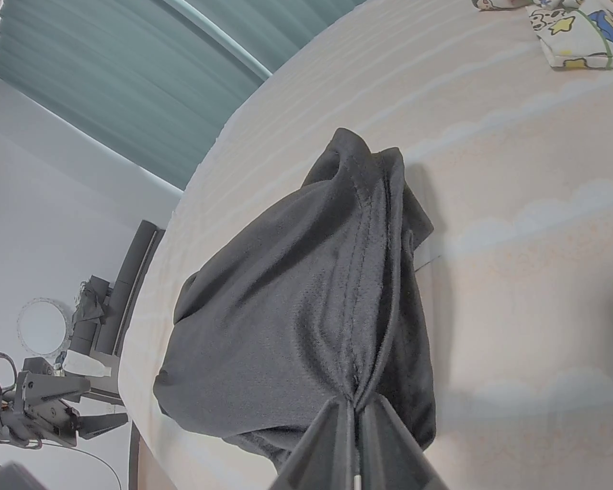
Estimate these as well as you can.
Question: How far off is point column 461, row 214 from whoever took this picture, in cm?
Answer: 11.4cm

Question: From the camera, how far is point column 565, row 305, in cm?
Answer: 6.1cm

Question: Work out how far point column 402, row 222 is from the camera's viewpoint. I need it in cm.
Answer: 12.0cm

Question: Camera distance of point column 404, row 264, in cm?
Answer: 11.0cm

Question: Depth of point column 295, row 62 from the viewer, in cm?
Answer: 81.8cm

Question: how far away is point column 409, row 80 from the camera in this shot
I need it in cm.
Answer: 20.9cm

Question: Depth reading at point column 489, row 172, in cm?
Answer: 11.0cm

